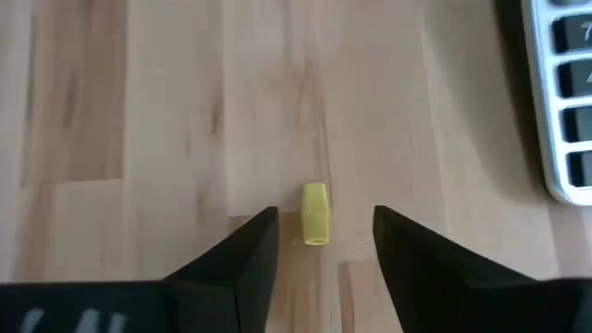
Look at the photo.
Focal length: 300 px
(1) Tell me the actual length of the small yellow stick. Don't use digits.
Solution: one inch
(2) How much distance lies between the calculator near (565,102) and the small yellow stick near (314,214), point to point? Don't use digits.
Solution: four inches
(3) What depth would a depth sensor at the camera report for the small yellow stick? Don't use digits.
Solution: five inches
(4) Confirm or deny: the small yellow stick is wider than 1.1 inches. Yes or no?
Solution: no
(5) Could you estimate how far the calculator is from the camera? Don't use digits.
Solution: five inches
